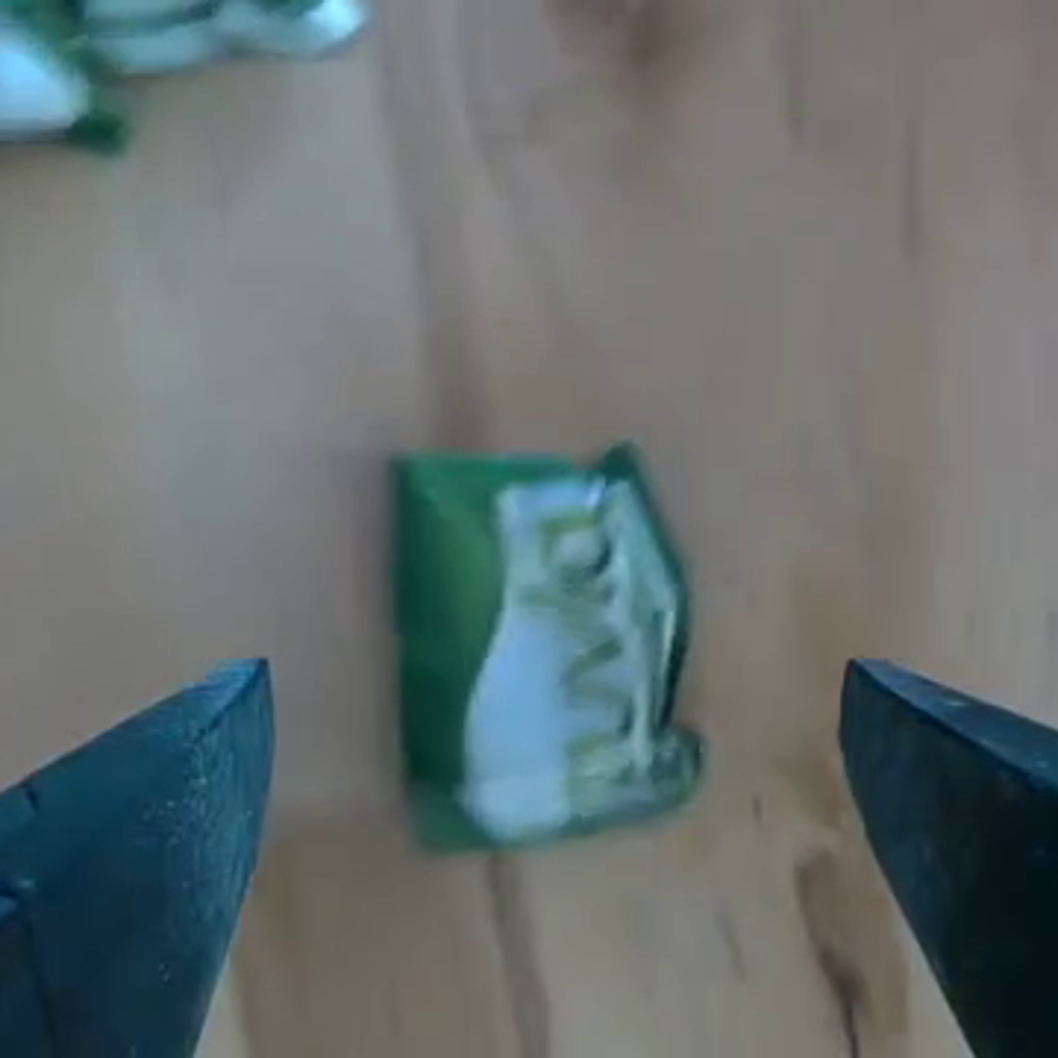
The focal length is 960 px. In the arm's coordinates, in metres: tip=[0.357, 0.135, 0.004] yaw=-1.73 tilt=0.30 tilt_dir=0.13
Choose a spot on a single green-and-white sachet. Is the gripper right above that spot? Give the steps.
Single green-and-white sachet: at (542, 650)
Spot straight below the gripper: (570, 684)
Error right in the picture ≈ -0.004 m
Error up in the picture ≈ 0.004 m
Picture right, in the arm's axes = (cos(yaw), sin(yaw)) = (cos(-1.73), sin(-1.73)) = (-0.159, -0.987)
Picture up, in the arm's axes = (-sin(yaw), cos(yaw)) = (0.987, -0.159)
Move = error right × picture right + error up × picture up = -0.004 × (-0.159, -0.987) + 0.004 × (0.987, -0.159) = (0.005, 0.003) m
New position = tip + move = (0.357, 0.135) + (0.005, 0.003) = (0.362, 0.138) m
Distance to move = √(0.005² + 0.003²) = 0.006 m
Lined up (within 0.02 m)? 0.006 < 0.02, so yes
